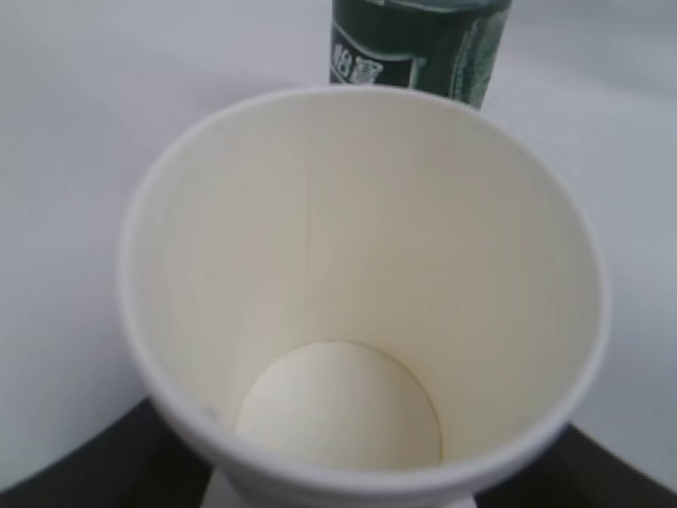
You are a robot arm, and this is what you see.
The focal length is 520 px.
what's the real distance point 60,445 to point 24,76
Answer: 20.1 centimetres
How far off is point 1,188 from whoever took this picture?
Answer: 20.1 centimetres
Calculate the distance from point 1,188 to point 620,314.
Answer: 22.9 centimetres
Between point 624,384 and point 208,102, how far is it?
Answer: 20.7 centimetres
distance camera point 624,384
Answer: 15.5 centimetres
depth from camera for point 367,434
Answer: 14.0 centimetres
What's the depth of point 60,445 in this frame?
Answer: 13.5 centimetres
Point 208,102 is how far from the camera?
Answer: 25.2 centimetres
